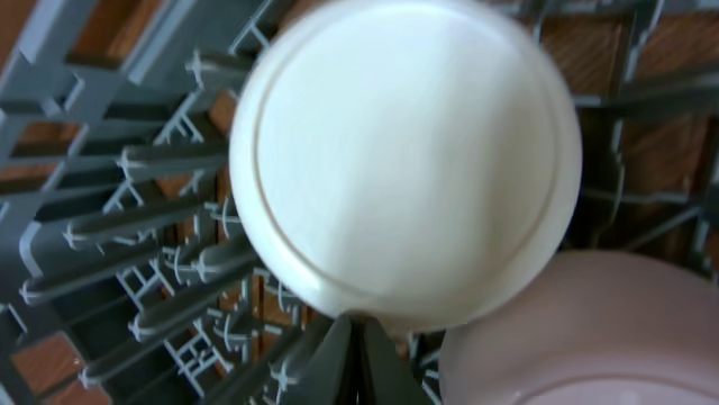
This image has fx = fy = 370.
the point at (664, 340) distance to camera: 3.8 inches.
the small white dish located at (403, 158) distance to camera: 4.0 inches.
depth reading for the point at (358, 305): 4.0 inches.
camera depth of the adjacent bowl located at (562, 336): 4.1 inches.
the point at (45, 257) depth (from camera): 9.6 inches.
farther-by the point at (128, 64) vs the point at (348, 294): 2.7 inches.
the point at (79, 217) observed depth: 9.7 inches.
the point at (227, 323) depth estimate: 8.8 inches.
